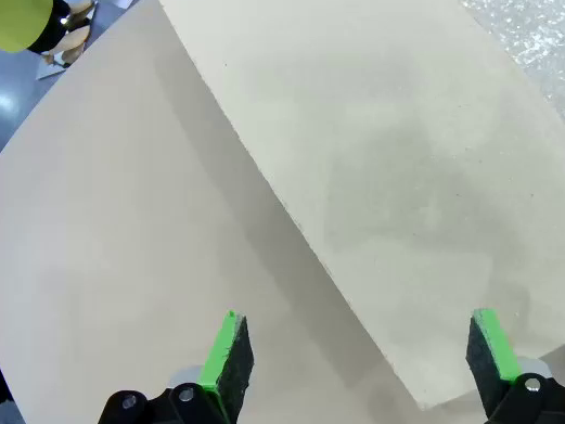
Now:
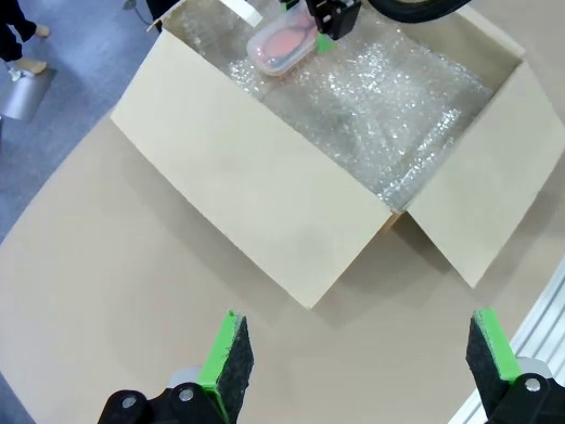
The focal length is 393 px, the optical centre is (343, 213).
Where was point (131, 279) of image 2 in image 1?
[140, 246]
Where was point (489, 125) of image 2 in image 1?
out of view
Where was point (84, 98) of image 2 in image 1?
out of view
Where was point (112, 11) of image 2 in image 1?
out of view
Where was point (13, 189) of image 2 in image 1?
hidden
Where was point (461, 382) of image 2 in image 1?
out of view
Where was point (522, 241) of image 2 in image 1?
out of view
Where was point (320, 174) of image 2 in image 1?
[537, 155]
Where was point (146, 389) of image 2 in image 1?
hidden
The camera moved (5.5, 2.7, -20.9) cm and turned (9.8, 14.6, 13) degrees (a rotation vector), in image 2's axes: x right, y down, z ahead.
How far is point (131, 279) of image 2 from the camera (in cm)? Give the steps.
Same point in image 1: (140, 246)
Lens distortion: too large to triangulate
Depth by eye ≈ 41.9 cm
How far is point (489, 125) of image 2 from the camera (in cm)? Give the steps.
Same point in image 1: out of view, so can't triangulate
Depth by eye ≈ 38.4 cm
